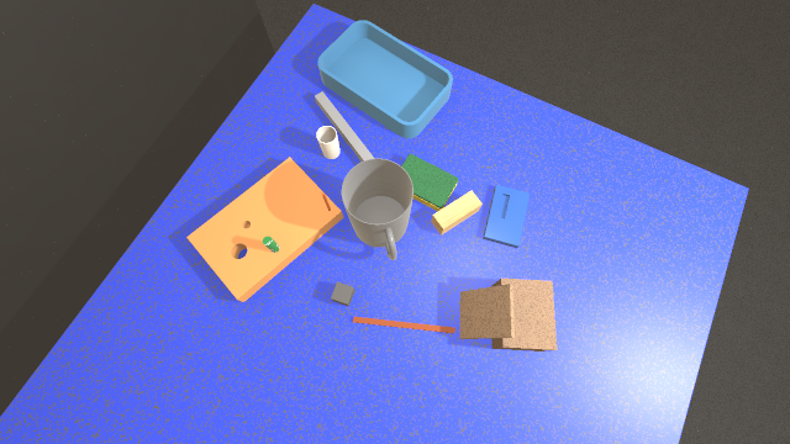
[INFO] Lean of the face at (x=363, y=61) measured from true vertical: 90°
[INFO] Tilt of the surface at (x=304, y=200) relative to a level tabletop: 0°
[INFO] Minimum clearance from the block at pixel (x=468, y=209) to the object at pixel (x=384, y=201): 1.4 inches
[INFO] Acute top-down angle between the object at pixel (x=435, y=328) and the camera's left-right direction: 6°
